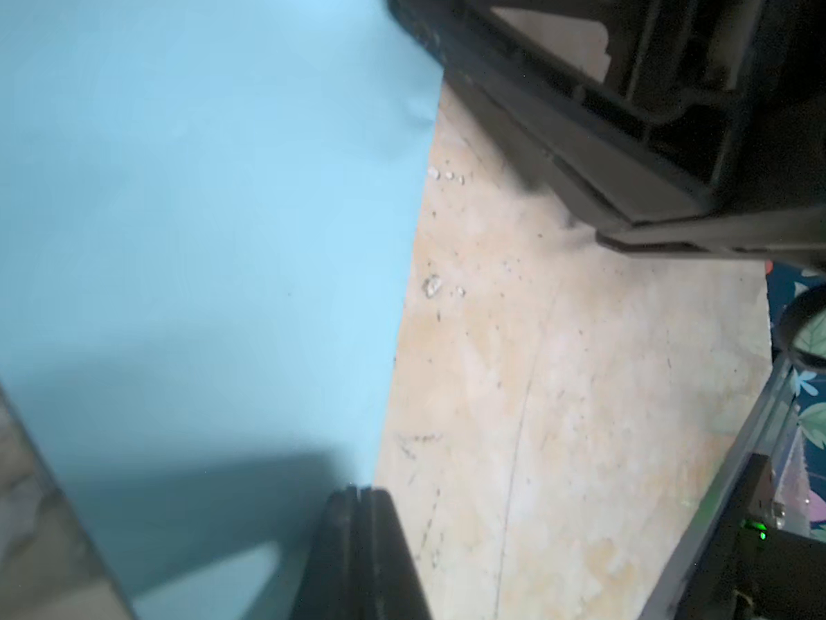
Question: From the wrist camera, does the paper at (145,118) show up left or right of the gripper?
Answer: Left!

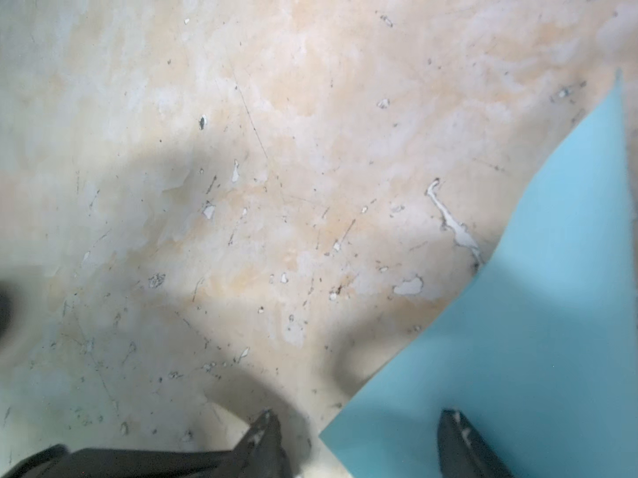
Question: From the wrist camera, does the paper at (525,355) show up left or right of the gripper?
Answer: Right!

